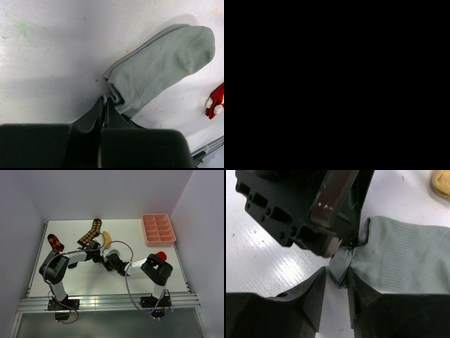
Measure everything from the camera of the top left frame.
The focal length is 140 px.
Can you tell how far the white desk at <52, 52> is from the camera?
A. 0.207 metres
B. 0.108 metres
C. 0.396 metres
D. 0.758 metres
B. 0.108 metres
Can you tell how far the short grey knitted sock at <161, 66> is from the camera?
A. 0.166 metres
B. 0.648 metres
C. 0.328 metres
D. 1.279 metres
A. 0.166 metres
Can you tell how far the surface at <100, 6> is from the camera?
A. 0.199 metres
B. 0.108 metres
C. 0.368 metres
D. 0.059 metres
B. 0.108 metres
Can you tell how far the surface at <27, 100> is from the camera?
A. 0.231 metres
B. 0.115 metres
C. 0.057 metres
B. 0.115 metres
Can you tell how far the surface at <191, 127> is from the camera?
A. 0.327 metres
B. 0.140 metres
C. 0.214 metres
A. 0.327 metres
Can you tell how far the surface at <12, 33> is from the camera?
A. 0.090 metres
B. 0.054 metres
A. 0.090 metres
